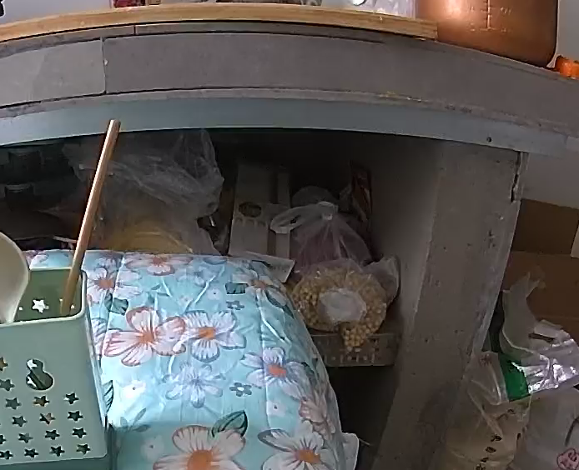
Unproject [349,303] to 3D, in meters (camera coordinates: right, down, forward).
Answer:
(0.084, 0.091, 0.702)

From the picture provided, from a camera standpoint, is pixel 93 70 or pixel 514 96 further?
pixel 514 96

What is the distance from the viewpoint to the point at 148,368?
404 mm

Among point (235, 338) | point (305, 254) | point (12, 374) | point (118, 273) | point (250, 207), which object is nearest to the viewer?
point (12, 374)

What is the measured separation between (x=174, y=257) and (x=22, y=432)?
31.7 centimetres

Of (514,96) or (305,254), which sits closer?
(514,96)

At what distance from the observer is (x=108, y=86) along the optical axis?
468mm

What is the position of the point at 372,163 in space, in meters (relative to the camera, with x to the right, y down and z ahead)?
(0.144, -0.125, 0.871)

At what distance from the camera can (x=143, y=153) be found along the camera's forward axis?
646mm

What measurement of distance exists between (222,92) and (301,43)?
0.306ft

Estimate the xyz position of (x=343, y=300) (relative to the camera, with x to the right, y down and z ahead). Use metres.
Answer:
(0.074, 0.087, 0.703)

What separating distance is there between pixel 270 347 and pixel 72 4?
0.835 metres

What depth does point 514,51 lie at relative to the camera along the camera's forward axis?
1.795 feet

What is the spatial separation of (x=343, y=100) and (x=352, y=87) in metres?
0.017

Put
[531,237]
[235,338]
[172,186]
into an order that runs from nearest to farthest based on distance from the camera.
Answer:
[235,338] → [172,186] → [531,237]

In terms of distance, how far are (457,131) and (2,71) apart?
0.501m

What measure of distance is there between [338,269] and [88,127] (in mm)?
398

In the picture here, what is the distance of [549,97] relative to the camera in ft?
1.800

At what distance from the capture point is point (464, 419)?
819 mm

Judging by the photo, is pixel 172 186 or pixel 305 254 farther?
pixel 305 254

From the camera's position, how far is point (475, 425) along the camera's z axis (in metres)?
0.809

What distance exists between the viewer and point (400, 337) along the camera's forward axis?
742 mm

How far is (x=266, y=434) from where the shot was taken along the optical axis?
0.359 m
